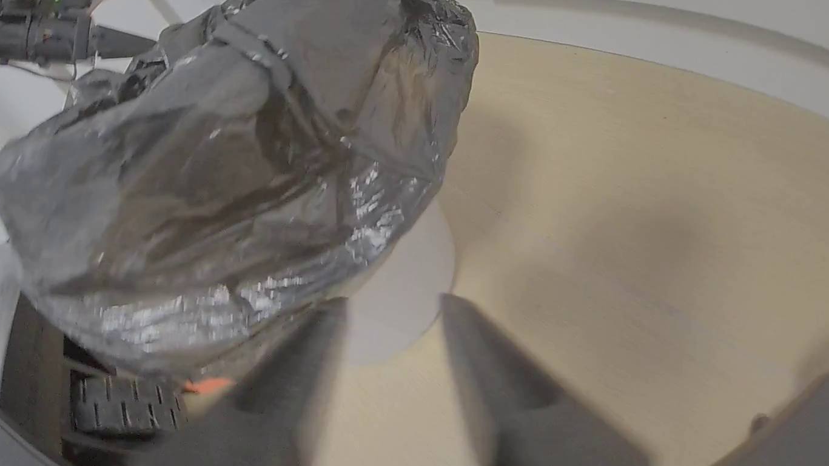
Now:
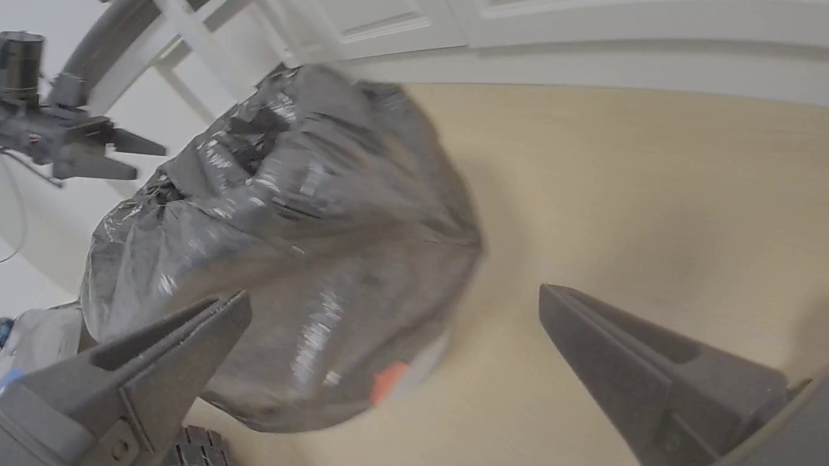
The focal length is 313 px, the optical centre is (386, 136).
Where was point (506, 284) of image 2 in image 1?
[499, 259]
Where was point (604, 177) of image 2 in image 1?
[622, 154]
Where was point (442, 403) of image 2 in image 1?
[413, 384]
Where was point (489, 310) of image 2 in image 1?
[477, 286]
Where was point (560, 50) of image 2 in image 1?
[588, 7]
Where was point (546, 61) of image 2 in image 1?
[570, 17]
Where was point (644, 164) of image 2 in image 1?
[666, 148]
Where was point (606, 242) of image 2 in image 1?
[617, 227]
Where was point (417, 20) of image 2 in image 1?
out of view
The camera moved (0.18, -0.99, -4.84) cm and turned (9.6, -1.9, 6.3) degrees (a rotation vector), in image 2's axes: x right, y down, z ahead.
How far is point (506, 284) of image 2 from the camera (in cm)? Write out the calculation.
Same point in image 1: (499, 259)
Lens distortion: too large to triangulate
Depth ≈ 27.2 cm
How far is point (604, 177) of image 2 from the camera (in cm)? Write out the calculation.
Same point in image 1: (622, 154)
Lens distortion: too large to triangulate
Depth ≈ 28.6 cm
